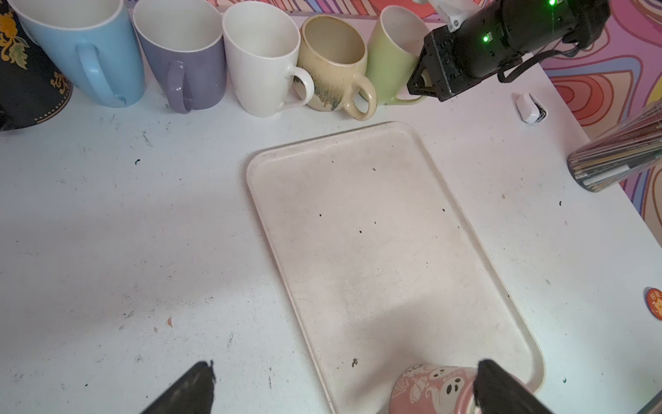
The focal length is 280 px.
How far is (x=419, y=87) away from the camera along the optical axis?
380mm

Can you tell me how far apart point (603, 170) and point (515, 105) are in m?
0.188

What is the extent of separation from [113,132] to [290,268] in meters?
0.249

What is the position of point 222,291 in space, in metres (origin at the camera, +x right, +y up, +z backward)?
(-0.112, -0.083, -0.298)

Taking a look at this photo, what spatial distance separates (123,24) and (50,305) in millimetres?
250

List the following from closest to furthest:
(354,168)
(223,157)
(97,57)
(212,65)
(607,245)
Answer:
(97,57) → (212,65) → (223,157) → (354,168) → (607,245)

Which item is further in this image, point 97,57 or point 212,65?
point 212,65

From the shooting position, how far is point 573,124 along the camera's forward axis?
1.914 ft

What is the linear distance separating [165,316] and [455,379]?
0.268 m

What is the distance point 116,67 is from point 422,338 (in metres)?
0.427

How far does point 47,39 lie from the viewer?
267 mm

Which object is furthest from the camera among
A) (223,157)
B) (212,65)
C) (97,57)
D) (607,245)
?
(607,245)

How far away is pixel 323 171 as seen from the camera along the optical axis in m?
0.383

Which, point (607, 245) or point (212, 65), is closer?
point (212, 65)

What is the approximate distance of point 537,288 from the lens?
0.395m

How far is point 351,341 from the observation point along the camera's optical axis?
1.001 ft

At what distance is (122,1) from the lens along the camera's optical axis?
28.2 cm

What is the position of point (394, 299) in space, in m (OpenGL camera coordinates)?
(0.078, -0.104, -0.336)

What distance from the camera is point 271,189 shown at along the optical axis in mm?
354

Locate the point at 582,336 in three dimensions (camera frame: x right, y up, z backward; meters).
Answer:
(0.359, -0.173, -0.380)

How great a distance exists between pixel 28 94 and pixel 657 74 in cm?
95.3

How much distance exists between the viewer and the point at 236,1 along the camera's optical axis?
490mm

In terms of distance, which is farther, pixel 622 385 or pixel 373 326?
pixel 622 385
